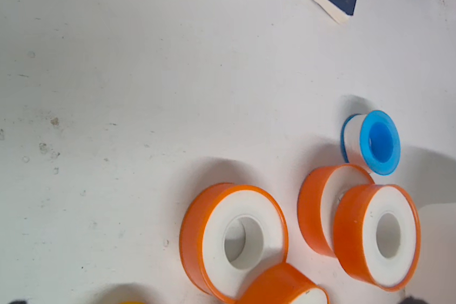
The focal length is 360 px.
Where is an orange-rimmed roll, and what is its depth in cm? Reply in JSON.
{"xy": [243, 253], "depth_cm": 25.4}
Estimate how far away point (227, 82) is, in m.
0.27
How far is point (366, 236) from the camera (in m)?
0.26
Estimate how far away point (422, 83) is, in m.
0.41
